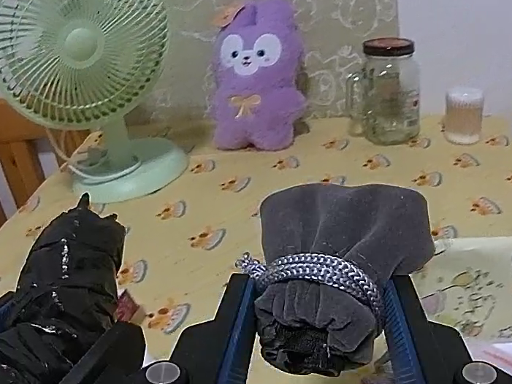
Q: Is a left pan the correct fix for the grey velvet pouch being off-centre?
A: no
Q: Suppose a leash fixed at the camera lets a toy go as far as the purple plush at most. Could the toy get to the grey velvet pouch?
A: yes
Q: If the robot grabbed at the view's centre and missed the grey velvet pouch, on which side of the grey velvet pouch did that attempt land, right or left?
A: left
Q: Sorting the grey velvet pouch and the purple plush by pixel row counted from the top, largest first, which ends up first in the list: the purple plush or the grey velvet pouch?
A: the grey velvet pouch
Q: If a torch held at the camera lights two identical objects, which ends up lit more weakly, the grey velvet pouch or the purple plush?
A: the purple plush
